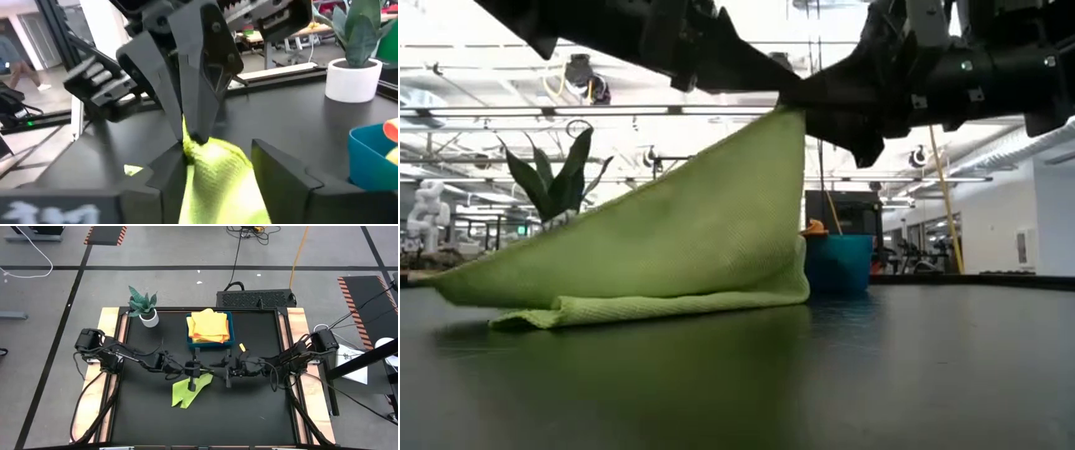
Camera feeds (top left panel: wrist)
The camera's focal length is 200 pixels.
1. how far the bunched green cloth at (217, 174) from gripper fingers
0.017 meters.
